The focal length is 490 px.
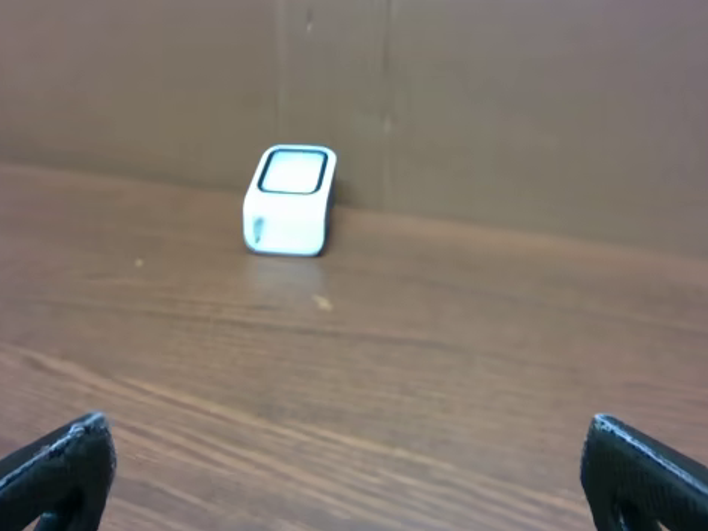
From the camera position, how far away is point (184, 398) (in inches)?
13.46

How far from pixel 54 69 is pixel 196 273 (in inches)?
19.62

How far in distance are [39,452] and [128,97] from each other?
2.469 feet

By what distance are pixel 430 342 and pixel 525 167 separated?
0.921ft

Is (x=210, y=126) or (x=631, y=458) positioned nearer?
(x=631, y=458)

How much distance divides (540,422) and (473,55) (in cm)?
39.7

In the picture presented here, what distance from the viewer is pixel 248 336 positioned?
406 mm

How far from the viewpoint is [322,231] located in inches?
20.30

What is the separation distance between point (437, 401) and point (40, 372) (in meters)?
0.299

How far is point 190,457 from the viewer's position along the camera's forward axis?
29.9 cm

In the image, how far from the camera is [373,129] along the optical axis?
60.9 centimetres

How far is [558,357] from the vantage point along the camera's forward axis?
39.0 cm

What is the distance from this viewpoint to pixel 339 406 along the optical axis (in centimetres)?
33.9

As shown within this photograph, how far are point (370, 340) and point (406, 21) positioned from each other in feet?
1.200

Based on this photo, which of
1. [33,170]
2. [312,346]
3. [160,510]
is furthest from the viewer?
[33,170]

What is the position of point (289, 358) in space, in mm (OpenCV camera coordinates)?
(-51, 74, 382)

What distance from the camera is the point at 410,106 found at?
22.90 inches

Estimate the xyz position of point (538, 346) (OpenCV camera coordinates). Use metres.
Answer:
(0.152, 0.067, 0.401)

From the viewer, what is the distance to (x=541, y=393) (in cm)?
35.4

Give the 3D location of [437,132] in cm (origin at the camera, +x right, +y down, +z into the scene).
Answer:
(10.1, -16.1, 58.5)

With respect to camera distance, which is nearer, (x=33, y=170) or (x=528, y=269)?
(x=528, y=269)

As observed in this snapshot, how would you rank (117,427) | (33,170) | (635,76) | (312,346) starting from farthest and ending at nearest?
1. (33,170)
2. (635,76)
3. (312,346)
4. (117,427)

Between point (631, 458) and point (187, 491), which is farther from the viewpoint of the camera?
point (187, 491)
